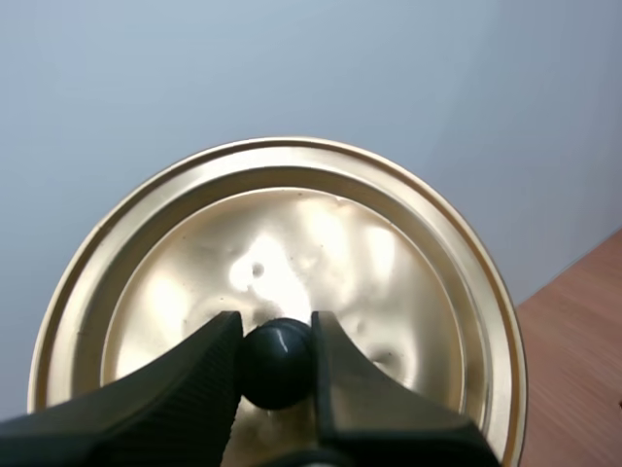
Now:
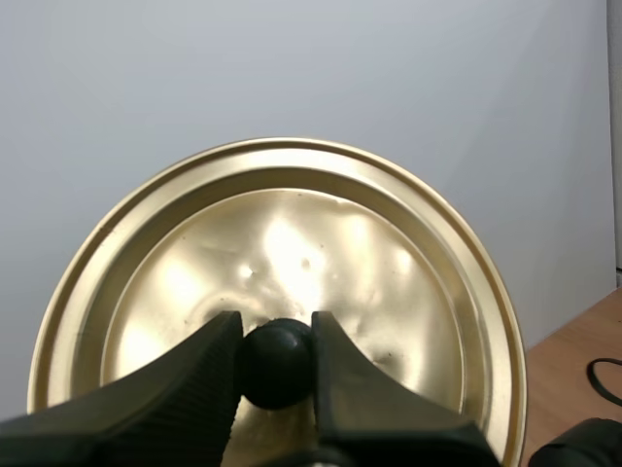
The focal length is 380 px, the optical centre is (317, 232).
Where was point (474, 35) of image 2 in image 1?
out of view
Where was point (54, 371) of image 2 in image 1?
moved
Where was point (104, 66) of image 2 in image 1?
out of view
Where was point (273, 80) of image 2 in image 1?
out of view
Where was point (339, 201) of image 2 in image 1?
moved
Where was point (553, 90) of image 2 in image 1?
out of view
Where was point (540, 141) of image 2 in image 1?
out of view
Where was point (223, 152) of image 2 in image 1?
moved
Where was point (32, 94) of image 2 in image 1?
out of view
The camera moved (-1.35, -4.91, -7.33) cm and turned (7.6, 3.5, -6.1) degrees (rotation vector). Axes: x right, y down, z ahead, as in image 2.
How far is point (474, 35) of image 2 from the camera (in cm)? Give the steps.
Match in image 1: out of view, so can't triangulate
Estimated depth ≈ 46.1 cm
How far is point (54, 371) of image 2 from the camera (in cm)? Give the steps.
Match in image 1: it moved, so can't triangulate
Estimated depth ≈ 13.4 cm
